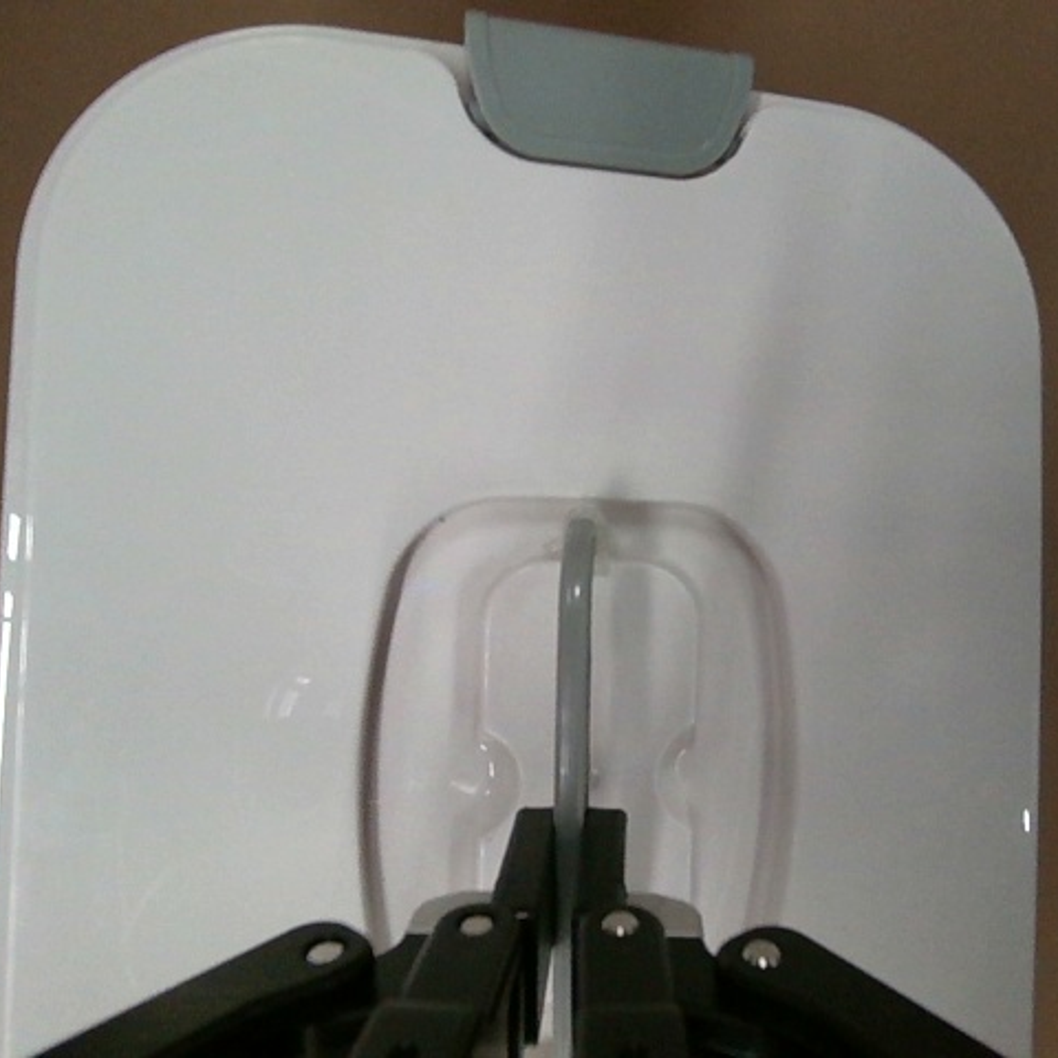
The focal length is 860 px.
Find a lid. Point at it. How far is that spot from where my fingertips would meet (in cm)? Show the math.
Where the fingertips would meet: at (568, 861), depth ≈ 16.4 cm
Lid: at (241, 441), depth ≈ 18.6 cm
Forward = object depth - fingertip depth = 18.6 - 16.4 = 2.2 cm
Right of the fingertips ≈ -7.3 cm
Down from the fingertips ≈ -8.3 cm
Total distance = √(forward² + right² + down²) = √(2.2² + (-7.3)² + (-8.3)²) = 11.3 cm
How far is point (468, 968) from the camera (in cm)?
10.7
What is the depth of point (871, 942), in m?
0.210
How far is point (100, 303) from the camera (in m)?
0.178
